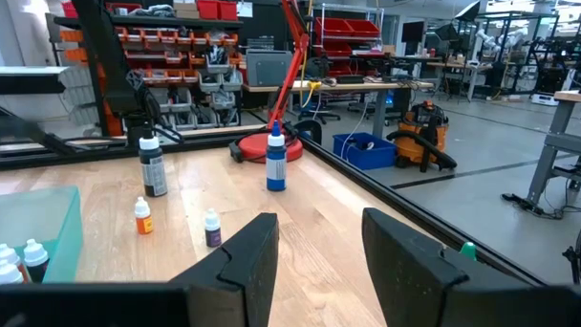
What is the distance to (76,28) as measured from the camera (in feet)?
7.305

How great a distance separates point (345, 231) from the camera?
1.382 feet

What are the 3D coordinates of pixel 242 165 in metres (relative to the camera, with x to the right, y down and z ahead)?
(-0.099, 0.005, 0.639)

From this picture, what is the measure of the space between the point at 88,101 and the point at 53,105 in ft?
3.909

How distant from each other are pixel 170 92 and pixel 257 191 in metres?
2.059

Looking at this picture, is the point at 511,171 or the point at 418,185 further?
the point at 511,171

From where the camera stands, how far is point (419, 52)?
3.622m

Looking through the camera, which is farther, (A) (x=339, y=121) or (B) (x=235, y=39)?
(A) (x=339, y=121)

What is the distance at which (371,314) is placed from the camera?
0.965 feet

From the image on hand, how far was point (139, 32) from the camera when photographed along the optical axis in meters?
2.104

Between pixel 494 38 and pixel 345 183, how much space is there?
558.3 centimetres

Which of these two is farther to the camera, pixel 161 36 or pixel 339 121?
pixel 339 121

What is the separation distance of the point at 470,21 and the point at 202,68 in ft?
14.389

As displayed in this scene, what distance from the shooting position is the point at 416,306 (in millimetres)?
69

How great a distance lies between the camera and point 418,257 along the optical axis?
0.068 m

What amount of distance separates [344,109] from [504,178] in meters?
2.242

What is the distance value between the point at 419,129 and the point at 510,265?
2.738 m

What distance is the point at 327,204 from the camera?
0.492 metres

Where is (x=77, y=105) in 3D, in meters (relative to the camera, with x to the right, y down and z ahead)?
(-1.728, -0.470, 2.500)

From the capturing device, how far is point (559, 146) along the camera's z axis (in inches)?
82.47

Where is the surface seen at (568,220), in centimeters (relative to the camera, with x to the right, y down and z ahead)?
(198.3, 40.6, 218.2)

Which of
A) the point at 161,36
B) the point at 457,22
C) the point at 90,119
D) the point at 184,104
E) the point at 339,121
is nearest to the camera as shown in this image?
the point at 161,36

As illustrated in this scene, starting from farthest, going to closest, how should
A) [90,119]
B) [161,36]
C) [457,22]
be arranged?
[457,22]
[90,119]
[161,36]
